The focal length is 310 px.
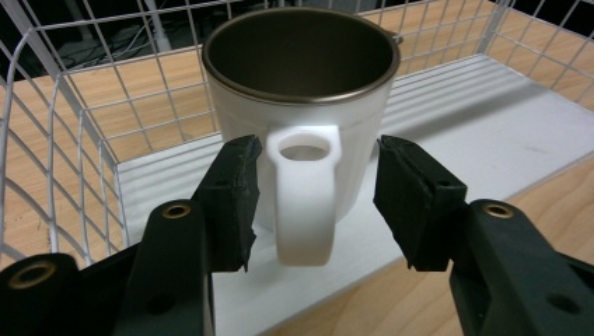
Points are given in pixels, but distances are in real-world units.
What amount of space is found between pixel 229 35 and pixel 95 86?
0.238 metres

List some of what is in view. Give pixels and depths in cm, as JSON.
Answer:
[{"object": "white ribbed base panel", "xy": [491, 125], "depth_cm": 25.6}, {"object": "white loop handle", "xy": [303, 203], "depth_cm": 9.3}]

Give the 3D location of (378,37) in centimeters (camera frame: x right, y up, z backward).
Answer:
(3.8, 6.2, -14.2)

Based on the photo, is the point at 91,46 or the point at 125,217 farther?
the point at 91,46

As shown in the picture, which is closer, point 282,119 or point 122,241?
point 282,119

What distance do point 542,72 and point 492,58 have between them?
0.176 ft

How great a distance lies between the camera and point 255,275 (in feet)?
0.551

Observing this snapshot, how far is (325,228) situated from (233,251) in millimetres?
31

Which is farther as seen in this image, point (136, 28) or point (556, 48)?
point (136, 28)

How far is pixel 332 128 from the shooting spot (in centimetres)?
11.3

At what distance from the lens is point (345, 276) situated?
6.60 inches

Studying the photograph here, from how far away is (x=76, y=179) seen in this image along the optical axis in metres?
0.230

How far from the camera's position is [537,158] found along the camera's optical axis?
0.230m

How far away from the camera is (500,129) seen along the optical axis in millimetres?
252

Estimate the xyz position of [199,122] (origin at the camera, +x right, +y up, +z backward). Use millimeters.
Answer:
(-86, 41, -269)

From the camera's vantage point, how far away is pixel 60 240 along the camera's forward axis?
0.195 metres

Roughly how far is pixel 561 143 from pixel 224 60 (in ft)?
0.874

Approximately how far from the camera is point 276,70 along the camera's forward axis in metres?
0.178
